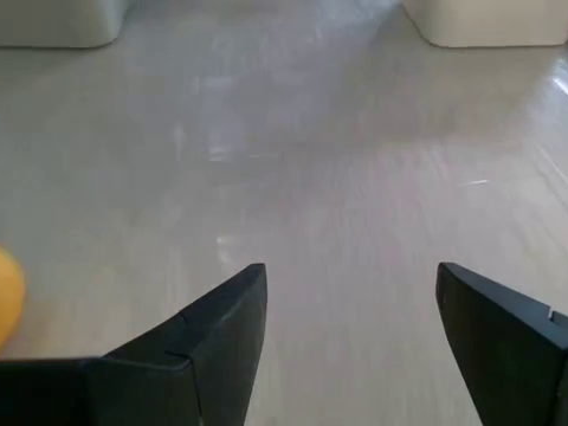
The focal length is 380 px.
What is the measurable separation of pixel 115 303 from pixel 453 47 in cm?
40.3

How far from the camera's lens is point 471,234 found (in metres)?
0.25

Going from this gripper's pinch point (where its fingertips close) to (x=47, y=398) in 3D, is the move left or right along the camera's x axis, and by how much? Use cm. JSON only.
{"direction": "left", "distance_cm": 4.3}

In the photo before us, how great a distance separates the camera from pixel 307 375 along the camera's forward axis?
0.20 m

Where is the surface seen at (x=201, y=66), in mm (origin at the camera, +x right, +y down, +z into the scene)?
(-75, -136, 365)

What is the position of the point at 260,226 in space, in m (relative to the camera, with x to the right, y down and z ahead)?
(-0.014, 0.009, 0.254)

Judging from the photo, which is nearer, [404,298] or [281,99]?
[404,298]

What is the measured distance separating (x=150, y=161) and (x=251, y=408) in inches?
7.26

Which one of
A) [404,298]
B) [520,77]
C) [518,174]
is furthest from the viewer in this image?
[520,77]

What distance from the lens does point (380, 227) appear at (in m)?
0.25

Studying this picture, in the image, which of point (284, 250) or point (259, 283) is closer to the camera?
point (259, 283)

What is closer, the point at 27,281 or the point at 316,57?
the point at 27,281

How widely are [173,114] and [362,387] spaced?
249 millimetres

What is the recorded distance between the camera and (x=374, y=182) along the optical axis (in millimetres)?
278

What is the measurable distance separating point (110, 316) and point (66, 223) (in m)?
0.08

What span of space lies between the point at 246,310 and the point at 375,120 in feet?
0.90

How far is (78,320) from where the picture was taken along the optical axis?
21.6 centimetres

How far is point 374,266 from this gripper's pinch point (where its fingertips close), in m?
0.13

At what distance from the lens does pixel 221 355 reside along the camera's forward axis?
0.07m

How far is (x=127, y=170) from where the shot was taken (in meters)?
0.28

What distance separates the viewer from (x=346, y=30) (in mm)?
417

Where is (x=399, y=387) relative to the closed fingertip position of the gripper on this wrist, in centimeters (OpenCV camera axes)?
(3.8, 7.2, 8.5)

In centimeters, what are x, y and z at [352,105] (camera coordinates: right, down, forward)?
(6.1, -9.4, 33.4)

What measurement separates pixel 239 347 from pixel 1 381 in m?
0.05

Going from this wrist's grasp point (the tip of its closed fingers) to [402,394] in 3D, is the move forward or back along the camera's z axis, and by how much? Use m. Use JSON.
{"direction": "forward", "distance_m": 0.083}

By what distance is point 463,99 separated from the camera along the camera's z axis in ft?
1.13

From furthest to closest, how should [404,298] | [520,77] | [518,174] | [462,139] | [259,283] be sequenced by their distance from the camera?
1. [520,77]
2. [462,139]
3. [518,174]
4. [404,298]
5. [259,283]
